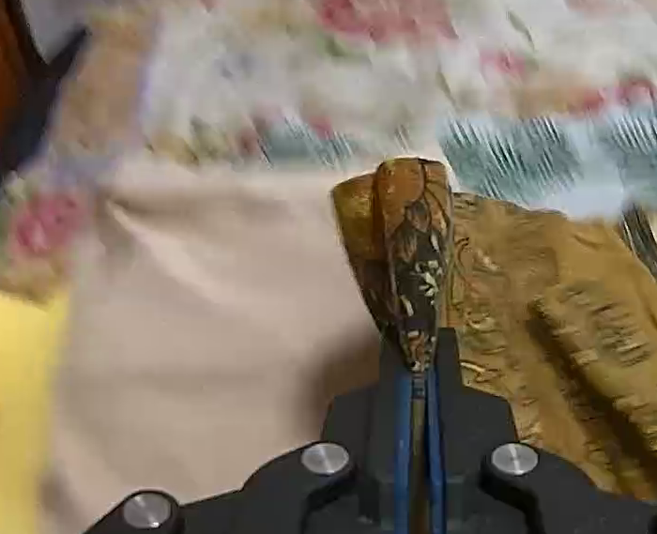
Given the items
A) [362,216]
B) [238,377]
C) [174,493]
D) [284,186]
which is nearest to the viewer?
[362,216]

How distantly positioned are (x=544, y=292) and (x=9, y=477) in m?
0.36

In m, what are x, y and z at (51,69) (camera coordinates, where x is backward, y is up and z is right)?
(-0.956, 0.347, -0.537)

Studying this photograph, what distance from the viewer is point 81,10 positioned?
179.5cm

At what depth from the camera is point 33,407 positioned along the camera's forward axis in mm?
375

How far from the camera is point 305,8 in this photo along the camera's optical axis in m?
1.05

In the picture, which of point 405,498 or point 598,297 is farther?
point 598,297

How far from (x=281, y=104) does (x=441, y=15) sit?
0.39 metres

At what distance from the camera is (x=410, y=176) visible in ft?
0.45

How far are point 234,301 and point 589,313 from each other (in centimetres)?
13.3

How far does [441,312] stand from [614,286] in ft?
0.45

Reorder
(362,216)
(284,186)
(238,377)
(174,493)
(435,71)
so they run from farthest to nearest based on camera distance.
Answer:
(435,71) > (284,186) > (238,377) > (174,493) > (362,216)

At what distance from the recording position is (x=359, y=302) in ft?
0.65

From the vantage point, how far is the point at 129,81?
87.1 cm

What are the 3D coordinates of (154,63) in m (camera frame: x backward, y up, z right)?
(-0.917, 0.337, -0.308)

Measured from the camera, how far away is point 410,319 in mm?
118

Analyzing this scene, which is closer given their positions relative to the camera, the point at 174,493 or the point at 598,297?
the point at 174,493

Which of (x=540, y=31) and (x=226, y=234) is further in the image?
(x=540, y=31)

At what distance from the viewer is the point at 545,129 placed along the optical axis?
0.69 m

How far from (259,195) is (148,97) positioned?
693 mm

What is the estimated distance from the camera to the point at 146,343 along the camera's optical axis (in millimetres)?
198

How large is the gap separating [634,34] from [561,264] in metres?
0.93

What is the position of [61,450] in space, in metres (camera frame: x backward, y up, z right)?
(-0.179, -0.065, -0.094)
